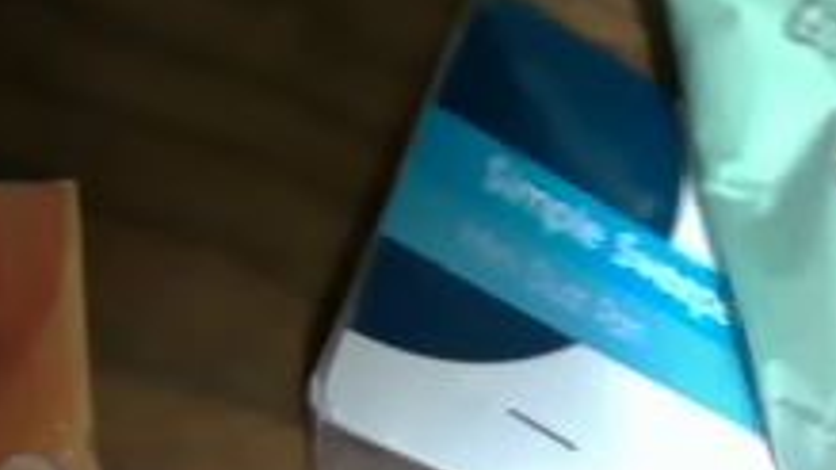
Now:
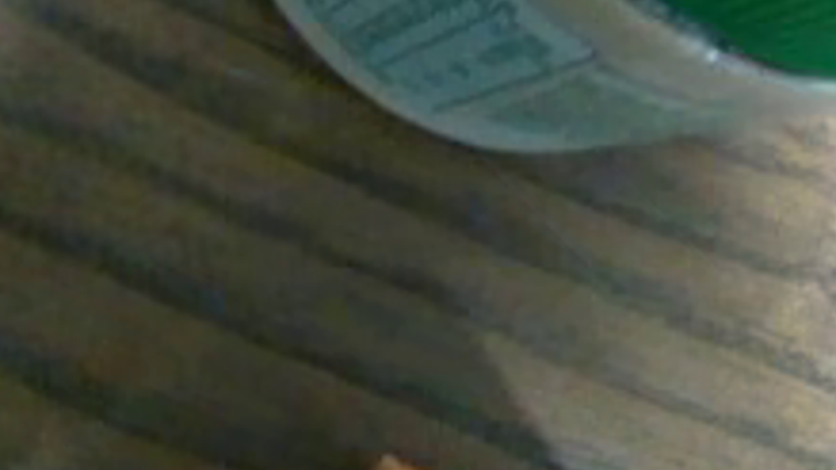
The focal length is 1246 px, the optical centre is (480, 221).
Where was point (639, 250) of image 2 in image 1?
out of view
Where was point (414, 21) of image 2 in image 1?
out of view
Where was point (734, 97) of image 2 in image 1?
out of view
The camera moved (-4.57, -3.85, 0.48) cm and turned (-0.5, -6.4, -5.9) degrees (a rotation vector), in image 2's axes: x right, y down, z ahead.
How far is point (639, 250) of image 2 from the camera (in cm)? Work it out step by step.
In image 1: out of view, so can't triangulate
Depth by eye ≈ 14.6 cm
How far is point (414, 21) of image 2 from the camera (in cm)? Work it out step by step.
In image 1: out of view, so can't triangulate
Depth by eye ≈ 10.0 cm
